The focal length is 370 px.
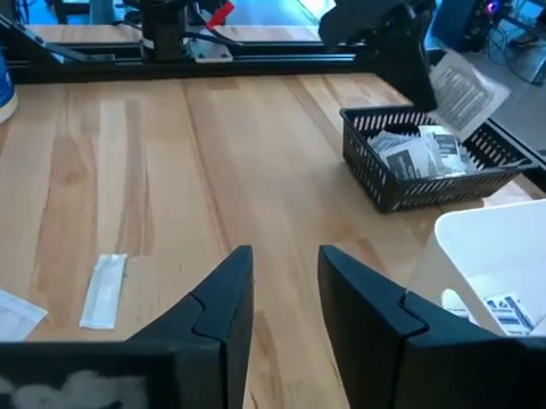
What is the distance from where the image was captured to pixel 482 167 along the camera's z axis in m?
0.39

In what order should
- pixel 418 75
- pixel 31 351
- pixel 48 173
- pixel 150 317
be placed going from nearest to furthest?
pixel 31 351 < pixel 150 317 < pixel 418 75 < pixel 48 173

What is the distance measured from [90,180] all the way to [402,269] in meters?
0.28

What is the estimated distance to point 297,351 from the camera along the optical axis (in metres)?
0.24

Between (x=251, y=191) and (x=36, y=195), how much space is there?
0.607 feet

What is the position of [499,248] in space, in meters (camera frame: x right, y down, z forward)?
(0.169, 0.033, 0.281)

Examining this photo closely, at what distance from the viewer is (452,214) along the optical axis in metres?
0.23

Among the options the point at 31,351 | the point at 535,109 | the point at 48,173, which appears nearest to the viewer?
the point at 31,351

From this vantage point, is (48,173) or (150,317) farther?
(48,173)

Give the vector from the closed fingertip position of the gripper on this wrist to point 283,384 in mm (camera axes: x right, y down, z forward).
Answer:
(0, 92, 116)

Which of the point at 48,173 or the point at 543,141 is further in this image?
the point at 543,141

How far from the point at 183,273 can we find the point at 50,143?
0.678ft

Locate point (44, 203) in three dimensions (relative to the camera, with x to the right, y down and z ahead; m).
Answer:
(-0.190, -0.001, 0.300)

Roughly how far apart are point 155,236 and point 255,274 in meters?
0.09

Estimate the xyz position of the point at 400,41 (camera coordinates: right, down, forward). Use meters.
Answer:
(0.097, -0.124, 0.283)

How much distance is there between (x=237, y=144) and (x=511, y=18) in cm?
364.6

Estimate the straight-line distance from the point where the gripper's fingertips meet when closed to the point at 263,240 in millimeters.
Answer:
197

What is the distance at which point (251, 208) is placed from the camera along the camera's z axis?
1.081 ft

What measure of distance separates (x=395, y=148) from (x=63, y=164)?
304 millimetres

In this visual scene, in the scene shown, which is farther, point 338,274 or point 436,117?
point 436,117

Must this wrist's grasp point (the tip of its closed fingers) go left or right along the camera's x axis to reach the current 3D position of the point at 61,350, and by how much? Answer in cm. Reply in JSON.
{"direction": "left", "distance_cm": 2.6}

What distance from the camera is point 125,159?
35.4 centimetres

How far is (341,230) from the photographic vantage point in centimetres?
32.5

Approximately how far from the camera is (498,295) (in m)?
0.29

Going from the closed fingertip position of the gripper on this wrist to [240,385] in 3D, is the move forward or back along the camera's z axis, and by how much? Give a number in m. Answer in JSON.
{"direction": "back", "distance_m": 0.031}

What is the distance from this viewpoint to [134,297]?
0.828ft

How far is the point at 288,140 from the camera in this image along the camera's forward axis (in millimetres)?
411
